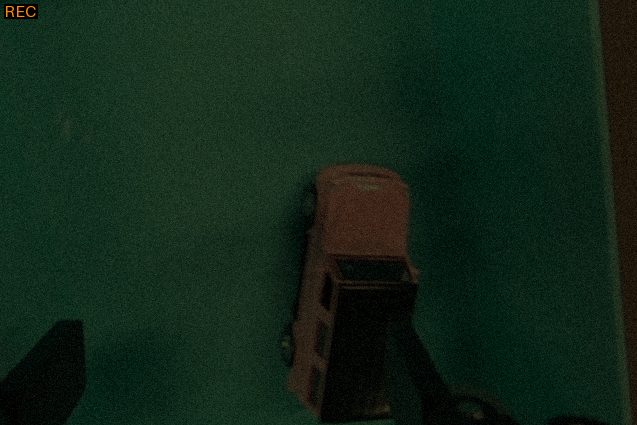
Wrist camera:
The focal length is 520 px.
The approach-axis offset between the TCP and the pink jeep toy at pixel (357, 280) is 5.2 centimeters.
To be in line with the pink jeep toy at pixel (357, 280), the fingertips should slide 4.6 centimeters to the right.
